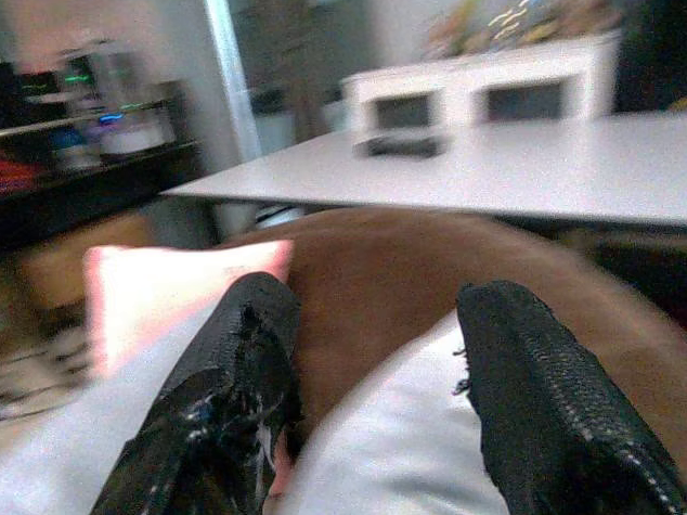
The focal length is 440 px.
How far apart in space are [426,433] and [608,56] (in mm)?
1105

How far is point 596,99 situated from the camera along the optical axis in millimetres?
1024

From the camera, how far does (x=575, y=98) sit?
3.419 ft

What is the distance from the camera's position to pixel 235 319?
7.7 centimetres

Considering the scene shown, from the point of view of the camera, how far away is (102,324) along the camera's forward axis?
24.15 inches

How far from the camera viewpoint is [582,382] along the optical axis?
0.061m

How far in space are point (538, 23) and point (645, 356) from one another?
1.229 m

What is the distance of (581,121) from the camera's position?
100.7 centimetres

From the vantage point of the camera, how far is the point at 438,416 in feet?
0.803

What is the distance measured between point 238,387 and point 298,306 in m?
0.042

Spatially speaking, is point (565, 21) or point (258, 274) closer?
point (258, 274)

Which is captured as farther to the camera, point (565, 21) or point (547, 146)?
point (565, 21)

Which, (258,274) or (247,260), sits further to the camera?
(247,260)

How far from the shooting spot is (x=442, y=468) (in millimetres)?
224

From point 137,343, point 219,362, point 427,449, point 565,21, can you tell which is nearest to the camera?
point 219,362

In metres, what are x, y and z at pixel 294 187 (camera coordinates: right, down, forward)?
(-0.102, -0.145, 0.905)

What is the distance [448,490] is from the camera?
0.217 metres

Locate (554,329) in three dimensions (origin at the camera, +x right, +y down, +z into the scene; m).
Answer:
(0.035, 0.012, 0.073)

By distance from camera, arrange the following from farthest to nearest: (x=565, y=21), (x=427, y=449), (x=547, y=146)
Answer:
1. (x=565, y=21)
2. (x=547, y=146)
3. (x=427, y=449)

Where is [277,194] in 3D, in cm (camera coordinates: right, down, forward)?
(-13.1, -12.6, 87.6)

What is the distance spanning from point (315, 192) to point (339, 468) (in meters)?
0.660

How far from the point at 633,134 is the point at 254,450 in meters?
1.000

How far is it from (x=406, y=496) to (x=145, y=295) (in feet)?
1.601
